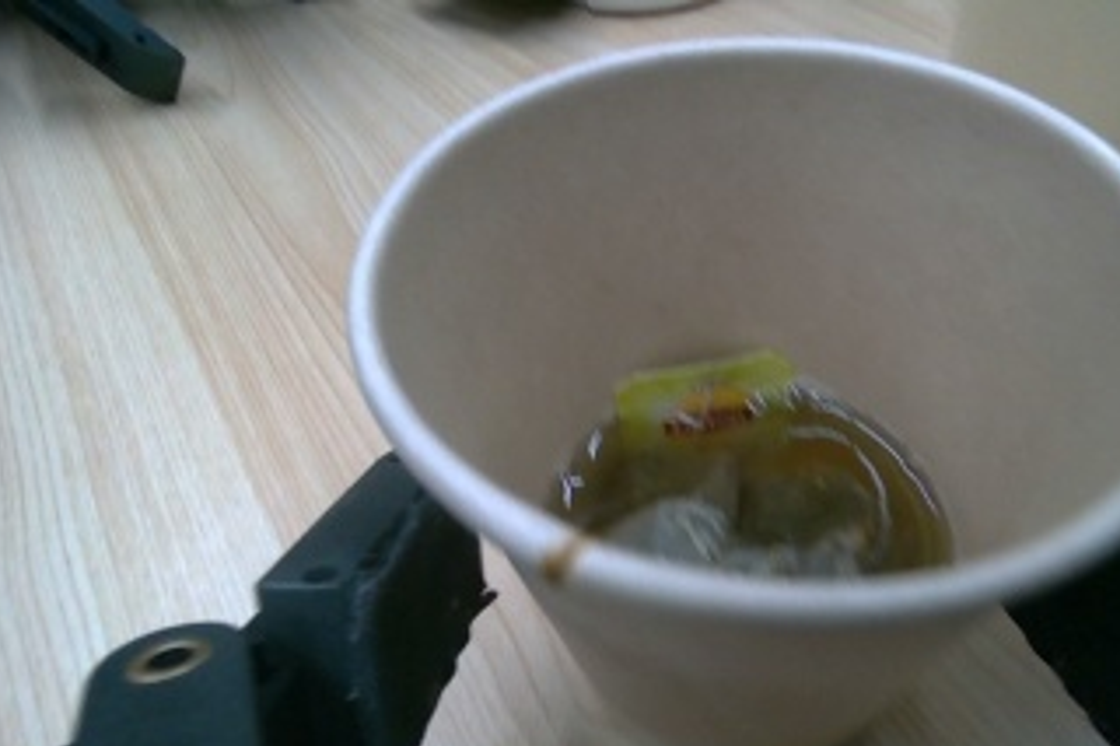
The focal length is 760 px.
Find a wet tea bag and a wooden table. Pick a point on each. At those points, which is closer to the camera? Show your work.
Wet tea bag: pixel (754, 481), depth ≈ 10.3 cm
Wooden table: pixel (85, 351), depth ≈ 17.9 cm
Comparison: 10.3 < 17.9
Closer: wet tea bag
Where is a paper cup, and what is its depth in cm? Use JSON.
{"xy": [789, 383], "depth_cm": 10.4}
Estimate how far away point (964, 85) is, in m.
0.07
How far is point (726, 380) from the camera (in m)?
0.10
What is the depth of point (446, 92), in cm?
25.0
